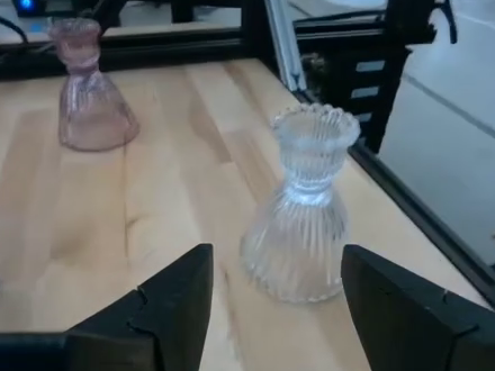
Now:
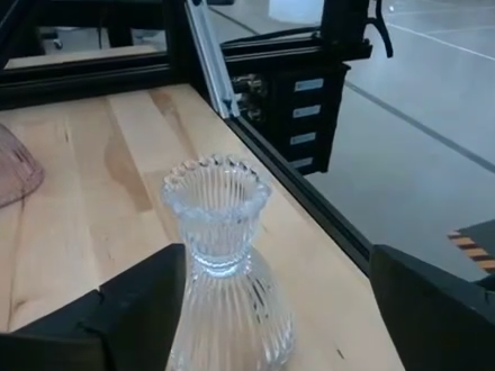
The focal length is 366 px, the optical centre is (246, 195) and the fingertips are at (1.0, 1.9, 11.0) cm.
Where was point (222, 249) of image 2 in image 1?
[313, 175]
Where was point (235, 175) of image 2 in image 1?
[332, 118]
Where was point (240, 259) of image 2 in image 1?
[324, 188]
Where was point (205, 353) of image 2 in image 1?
[285, 266]
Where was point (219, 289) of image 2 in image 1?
[303, 213]
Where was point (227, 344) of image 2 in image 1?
[303, 262]
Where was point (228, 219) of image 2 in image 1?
[326, 149]
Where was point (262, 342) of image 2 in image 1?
[329, 268]
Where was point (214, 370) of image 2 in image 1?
[289, 281]
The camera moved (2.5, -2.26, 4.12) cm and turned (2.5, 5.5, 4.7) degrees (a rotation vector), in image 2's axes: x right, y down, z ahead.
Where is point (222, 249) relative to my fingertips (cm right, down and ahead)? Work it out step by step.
Match in image 1: (313, 175)
Lens distortion: small
With the camera's turn undone = (313, 175) rotated by (-2.5, -5.5, -4.7) degrees = (276, 187)
Shift in y = 187 - 249 = -62 px
Pixels from centre = 187 - 195 = -8 px
Depth = (focal length · move down - pixels from centre · move ahead) / shift = (366 · (-2.26) - (-8) · 4.12) / (-62) = (-827.16 - (-32.96)) / (-62) = -794.2 / (-62) = 12.8 cm
Right of the camera = (x - centre x) · depth / focal length = (222 - 246) · 12.8 / 366 = -0.8 cm
Down from the camera = (y - centre y) · depth / focal length = (249 - 195) · 12.8 / 366 = 1.9 cm
Offset = (right, down, depth) - fingertips = (-0.8, 1.9, 12.8) - (1.0, 1.9, 11.0) = (-1.8, 0.0, 1.8) cm
Between the fingers? no
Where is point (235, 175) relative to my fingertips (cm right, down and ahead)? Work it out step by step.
Match in image 1: (332, 118)
Lens distortion: small
With the camera's turn undone = (332, 118) rotated by (-2.5, -5.5, -4.7) degrees = (289, 130)
Shift in x = 289 - 235 = 54 px
Pixels from centre = 289 - 246 = 43 px
Depth = (focal length · move right - pixels from centre · move ahead) / shift = (366 · 2.5 - 43 · 4.12) / 54 = (915 - 177.16) / 54 = 737.84 / 54 = 13.7 cm
Right of the camera = (x - centre x) · depth / focal length = (235 - 246) · 13.7 / 366 = -0.4 cm
Down from the camera = (y - centre y) · depth / focal length = (175 - 195) · 13.7 / 366 = -0.7 cm
Offset = (right, down, depth) - fingertips = (-0.4, -0.7, 13.7) - (1.0, 1.9, 11.0) = (-1.4, -2.6, 2.7) cm
Between the fingers? no
